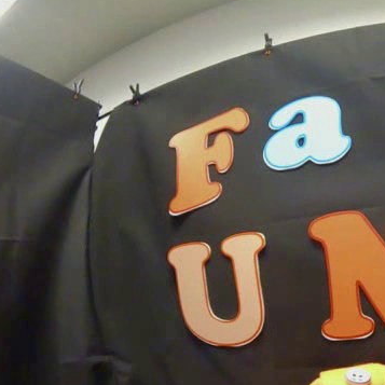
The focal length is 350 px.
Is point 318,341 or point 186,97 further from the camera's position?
point 186,97

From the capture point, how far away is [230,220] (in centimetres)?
92.6

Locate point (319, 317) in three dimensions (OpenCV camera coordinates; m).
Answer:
(0.274, 0.325, 0.698)

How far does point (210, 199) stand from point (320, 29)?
0.971 metres

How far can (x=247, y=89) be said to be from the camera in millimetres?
1074

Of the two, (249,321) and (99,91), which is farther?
(99,91)

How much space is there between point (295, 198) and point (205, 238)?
0.932ft

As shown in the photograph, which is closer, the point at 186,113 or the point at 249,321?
the point at 249,321

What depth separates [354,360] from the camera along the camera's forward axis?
61.9cm

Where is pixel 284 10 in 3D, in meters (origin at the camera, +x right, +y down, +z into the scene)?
(0.300, -1.030, 1.455)

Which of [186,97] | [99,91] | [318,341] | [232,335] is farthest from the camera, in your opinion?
[99,91]

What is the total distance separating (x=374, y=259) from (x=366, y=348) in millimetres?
236

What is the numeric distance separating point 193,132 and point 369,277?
29.35 inches

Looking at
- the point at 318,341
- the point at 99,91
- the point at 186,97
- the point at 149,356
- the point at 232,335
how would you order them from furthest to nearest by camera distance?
the point at 99,91 > the point at 186,97 > the point at 149,356 > the point at 232,335 > the point at 318,341

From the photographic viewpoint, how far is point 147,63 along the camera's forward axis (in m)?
1.884

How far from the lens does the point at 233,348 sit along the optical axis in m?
0.823

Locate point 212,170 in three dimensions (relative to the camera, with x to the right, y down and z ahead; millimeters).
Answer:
(59, -70, 1028)

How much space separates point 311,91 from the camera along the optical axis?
0.925 m

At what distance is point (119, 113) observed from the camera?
142.5cm

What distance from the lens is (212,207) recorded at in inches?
38.52

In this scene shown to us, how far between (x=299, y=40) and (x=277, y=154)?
50.0cm

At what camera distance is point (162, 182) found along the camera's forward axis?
1142 mm

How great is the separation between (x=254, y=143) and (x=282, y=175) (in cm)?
15.0
